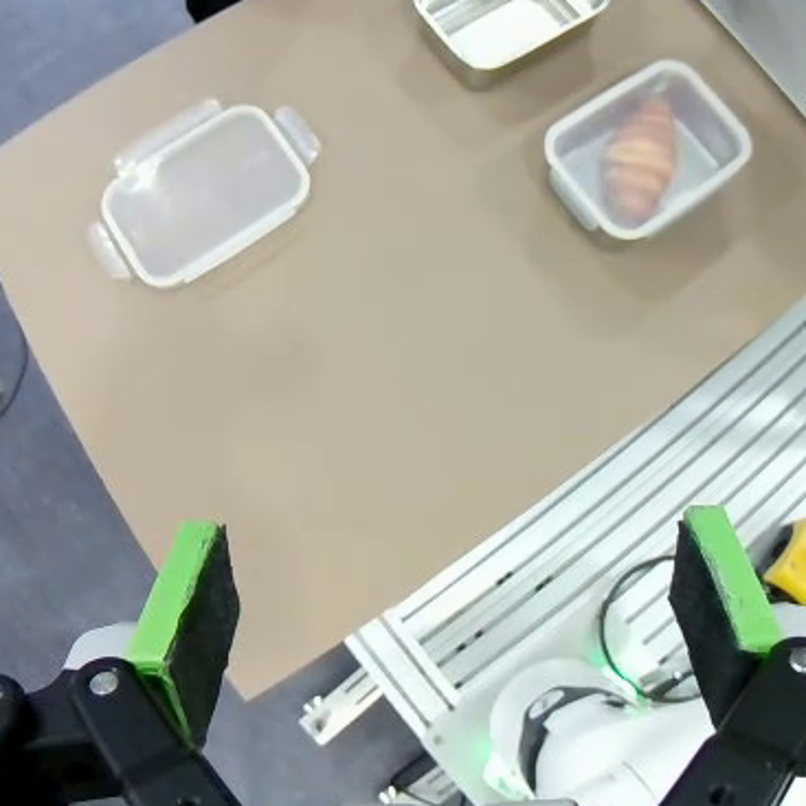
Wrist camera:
Input: To hold on to the lid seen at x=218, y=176 for as long as possible while panning, which way should the camera go, right or left?
1) left 2) right
Output: 1
Input: Which side of the image centre has room free of the lid, right or left?
1) left 2) right
Output: 2
